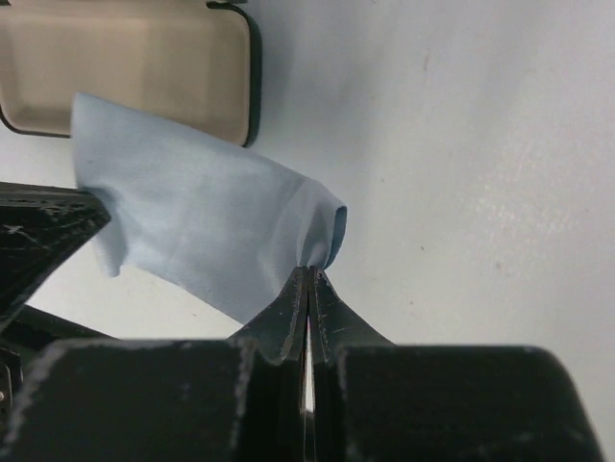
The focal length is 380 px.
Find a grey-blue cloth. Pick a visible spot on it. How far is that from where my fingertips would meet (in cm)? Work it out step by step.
Where the fingertips would meet: pixel (308, 276), depth ≈ 14.9 cm
Grey-blue cloth: pixel (212, 217), depth ≈ 14.2 cm
Ahead = object depth − fingertip depth = 14.2 − 14.9 = -0.7 cm
Right of the fingertips ≈ -3.6 cm
Down from the fingertips ≈ -2.3 cm
Distance = √(ahead² + right² + down²) = √((-0.7)² + (-3.6)² + (-2.3)²) = 4.3 cm
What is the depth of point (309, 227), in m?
0.137
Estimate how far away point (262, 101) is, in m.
0.197
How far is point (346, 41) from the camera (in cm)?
17.9
